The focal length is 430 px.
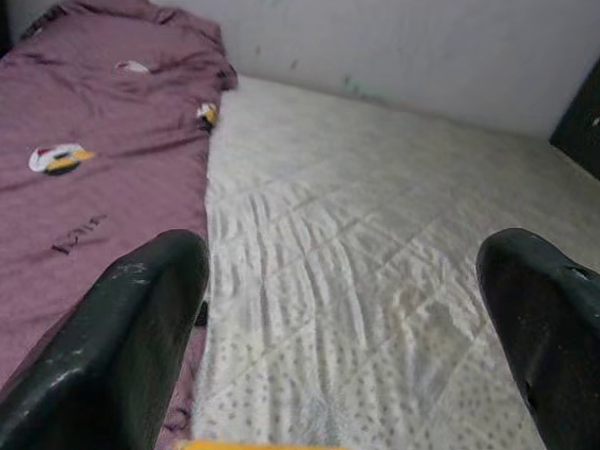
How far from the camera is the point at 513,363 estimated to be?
0.275 ft

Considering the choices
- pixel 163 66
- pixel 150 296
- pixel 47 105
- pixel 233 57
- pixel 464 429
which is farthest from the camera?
pixel 233 57

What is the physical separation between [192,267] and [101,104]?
0.861 m

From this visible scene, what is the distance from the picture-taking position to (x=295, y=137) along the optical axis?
102.1cm

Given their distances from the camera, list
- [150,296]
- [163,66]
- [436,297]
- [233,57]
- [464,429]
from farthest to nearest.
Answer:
[233,57]
[163,66]
[436,297]
[464,429]
[150,296]

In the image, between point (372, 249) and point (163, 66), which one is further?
point (163, 66)

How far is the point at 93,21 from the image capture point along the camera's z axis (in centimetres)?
104.2

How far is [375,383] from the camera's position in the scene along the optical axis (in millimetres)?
509

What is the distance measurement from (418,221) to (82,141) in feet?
2.064

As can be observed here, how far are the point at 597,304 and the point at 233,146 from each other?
0.884m

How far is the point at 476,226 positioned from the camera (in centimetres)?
89.5

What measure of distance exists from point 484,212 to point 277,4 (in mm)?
815

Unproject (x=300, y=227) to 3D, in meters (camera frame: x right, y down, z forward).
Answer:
(0.001, 0.005, 0.731)

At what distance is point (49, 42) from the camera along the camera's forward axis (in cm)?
93.2

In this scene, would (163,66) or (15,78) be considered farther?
(163,66)

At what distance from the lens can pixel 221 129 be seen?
0.956m

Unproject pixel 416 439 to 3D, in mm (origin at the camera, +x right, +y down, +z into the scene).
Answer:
(129, 238, 462)

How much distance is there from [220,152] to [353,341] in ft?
1.622

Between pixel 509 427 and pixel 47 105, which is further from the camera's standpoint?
pixel 47 105

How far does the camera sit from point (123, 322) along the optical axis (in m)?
0.064

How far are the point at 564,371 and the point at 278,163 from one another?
2.785ft

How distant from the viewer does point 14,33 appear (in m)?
1.166

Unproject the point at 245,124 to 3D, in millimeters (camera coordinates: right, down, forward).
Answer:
(-128, -237, 1014)
